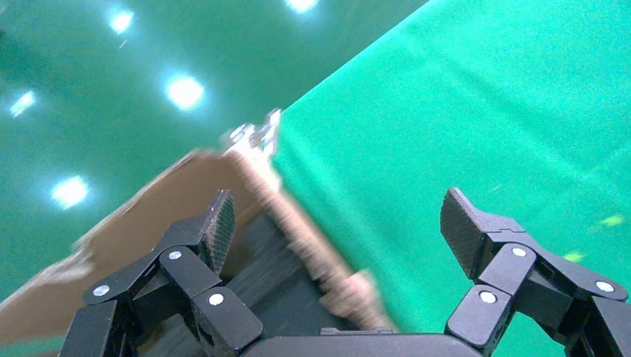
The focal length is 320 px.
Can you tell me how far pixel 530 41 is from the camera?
43.8 cm

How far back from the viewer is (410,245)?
0.396 m

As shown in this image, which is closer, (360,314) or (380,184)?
(360,314)

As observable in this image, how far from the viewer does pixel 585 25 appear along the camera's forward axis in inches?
17.02

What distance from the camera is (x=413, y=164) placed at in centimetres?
42.0

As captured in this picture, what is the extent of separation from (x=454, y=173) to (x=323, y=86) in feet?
0.705

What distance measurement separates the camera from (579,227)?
37.4cm

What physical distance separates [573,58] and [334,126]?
1.074ft

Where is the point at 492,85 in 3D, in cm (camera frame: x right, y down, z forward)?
(23.5, -13.0, 43.1)

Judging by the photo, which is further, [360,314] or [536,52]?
[536,52]

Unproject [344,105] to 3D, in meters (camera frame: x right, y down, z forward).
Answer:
(0.040, -0.108, 0.453)

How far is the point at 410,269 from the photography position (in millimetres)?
389

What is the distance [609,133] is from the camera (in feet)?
1.296

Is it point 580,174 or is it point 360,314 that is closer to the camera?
point 360,314

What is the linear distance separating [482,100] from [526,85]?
60mm

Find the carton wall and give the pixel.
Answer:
(297, 223)

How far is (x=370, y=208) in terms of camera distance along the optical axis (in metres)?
0.414
